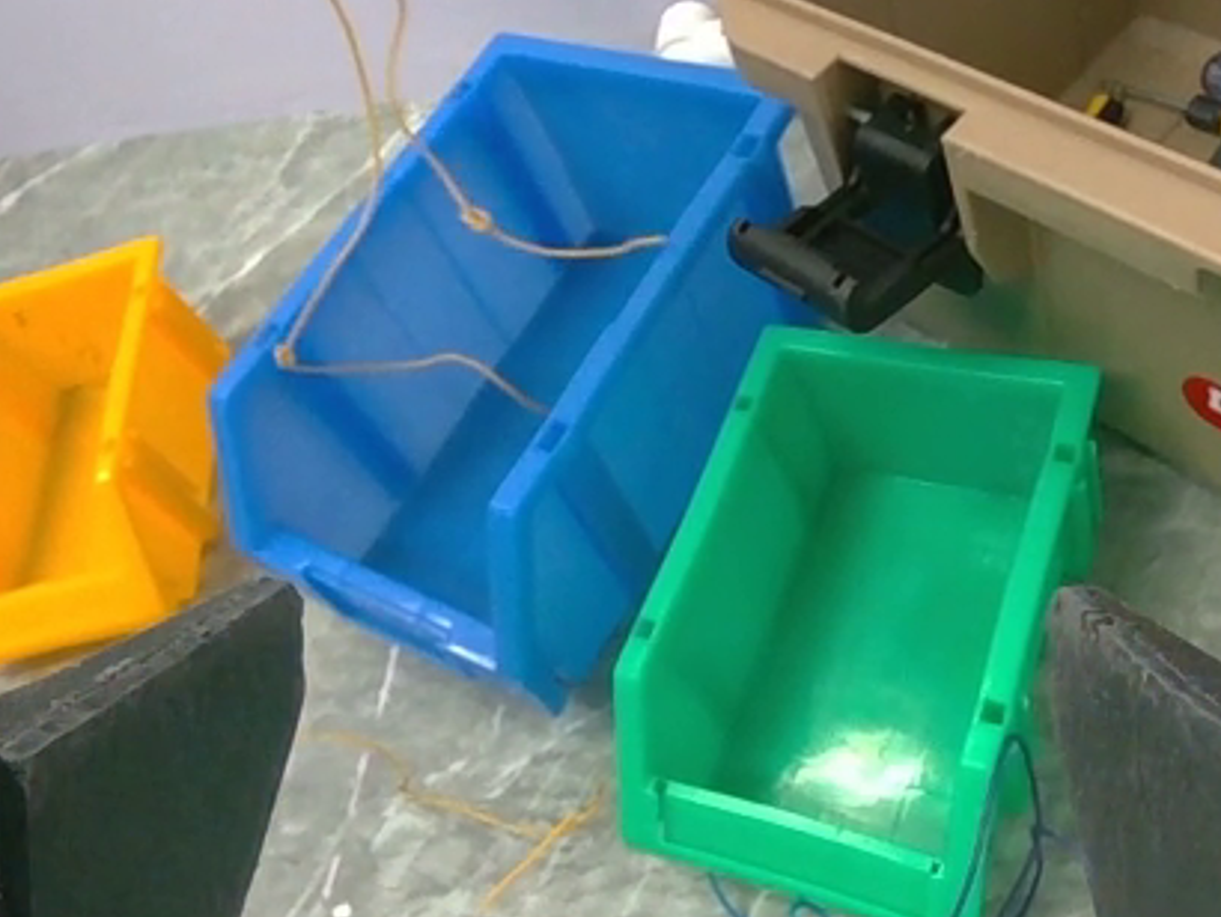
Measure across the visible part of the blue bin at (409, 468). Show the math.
True size ≈ 25.0 cm
Edge pixels: (351, 618), (691, 65)
Apparent size = sqrt((691 - 351)^2 + (618 - 65)^2) = 649 px
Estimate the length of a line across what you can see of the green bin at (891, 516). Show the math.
True size ≈ 18.3 cm
Edge pixels: (771, 886), (933, 350)
Apparent size = sqrt((933 - 771)^2 + (886 - 350)^2) = 560 px
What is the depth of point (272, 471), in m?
0.50
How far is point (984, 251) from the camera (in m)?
0.40
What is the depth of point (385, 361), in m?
0.54
